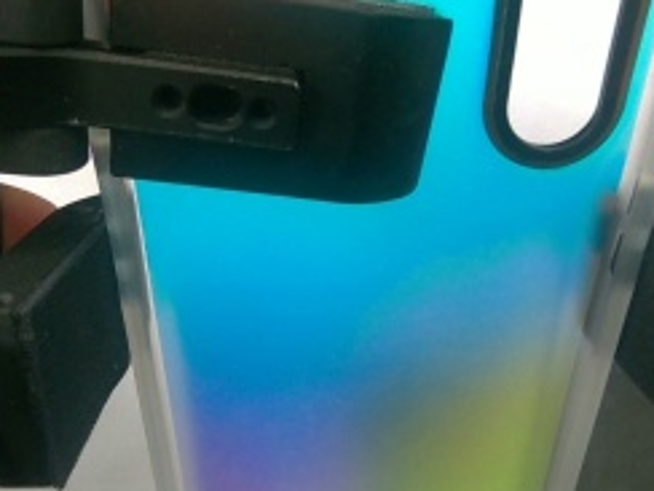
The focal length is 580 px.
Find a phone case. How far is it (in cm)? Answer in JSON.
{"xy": [373, 344], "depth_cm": 9.4}
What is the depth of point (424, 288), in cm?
9.0
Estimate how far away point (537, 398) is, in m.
0.098
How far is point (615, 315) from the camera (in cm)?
9.0
